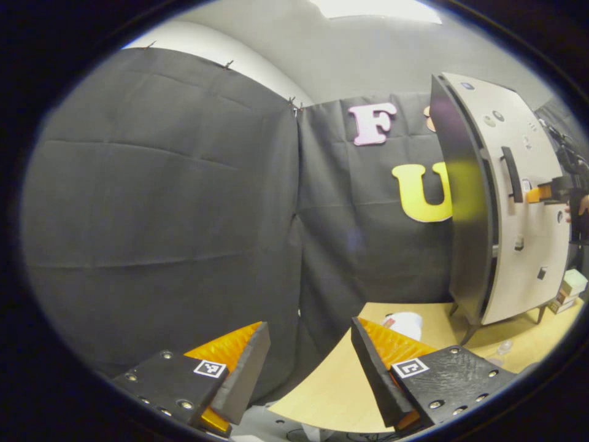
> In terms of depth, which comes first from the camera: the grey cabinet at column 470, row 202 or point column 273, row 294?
the grey cabinet at column 470, row 202
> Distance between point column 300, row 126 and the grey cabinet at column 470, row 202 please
1249 millimetres
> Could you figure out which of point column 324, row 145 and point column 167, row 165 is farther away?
point column 324, row 145
